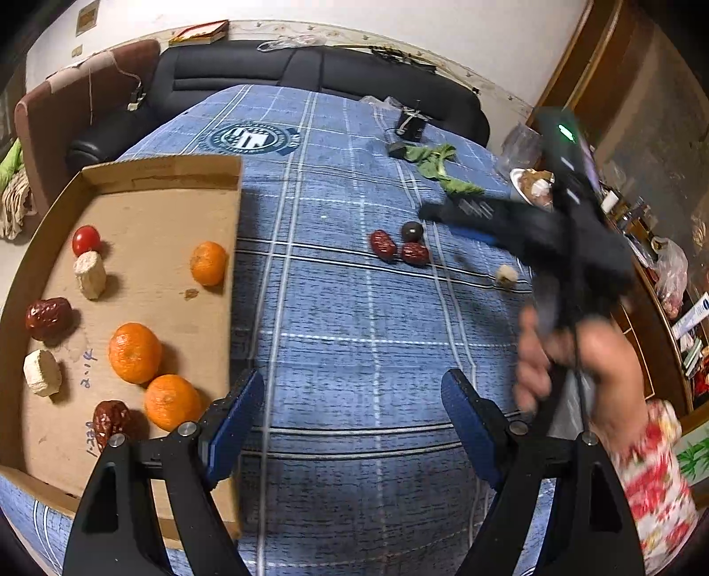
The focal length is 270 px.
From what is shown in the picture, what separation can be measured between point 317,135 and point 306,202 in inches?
7.67

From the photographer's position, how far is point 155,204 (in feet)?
0.687

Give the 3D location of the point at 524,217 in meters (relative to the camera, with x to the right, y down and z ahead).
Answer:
(0.089, -0.042, 0.117)

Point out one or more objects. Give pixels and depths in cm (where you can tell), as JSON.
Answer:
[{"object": "pale chunk", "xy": [506, 276], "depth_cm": 27.8}, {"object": "dark sofa", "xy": [310, 67], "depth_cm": 91.5}, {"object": "wooden cabinet", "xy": [611, 70]}, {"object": "dark round fruit", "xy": [412, 231], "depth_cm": 26.7}, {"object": "cardboard tray", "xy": [164, 173], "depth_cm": 21.2}, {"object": "cherry tomato", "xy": [85, 239]}]

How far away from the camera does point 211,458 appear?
0.205ft

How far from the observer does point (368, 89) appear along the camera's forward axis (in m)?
1.001

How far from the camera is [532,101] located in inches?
41.82

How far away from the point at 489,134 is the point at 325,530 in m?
1.650

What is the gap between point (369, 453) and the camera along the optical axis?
153 millimetres

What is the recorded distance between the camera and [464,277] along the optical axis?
10.86 inches

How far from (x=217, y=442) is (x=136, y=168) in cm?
28.8

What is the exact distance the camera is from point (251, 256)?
215 mm

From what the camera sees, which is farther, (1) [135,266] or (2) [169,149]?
(2) [169,149]

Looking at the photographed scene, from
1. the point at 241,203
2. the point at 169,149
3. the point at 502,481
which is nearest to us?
the point at 502,481

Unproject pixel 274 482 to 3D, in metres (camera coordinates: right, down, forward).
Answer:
(-0.046, 0.107, 0.128)

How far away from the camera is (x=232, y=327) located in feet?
0.582

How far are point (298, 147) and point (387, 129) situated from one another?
234 millimetres

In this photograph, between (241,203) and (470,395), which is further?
(241,203)
